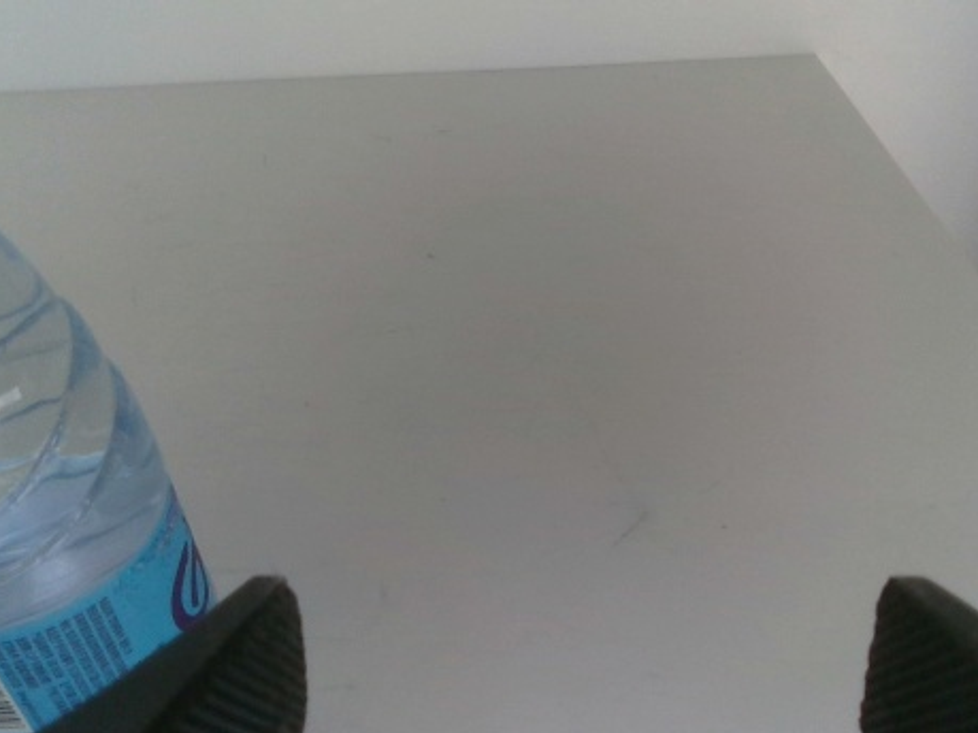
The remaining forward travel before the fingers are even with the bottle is 62 mm.
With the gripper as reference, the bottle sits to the left.
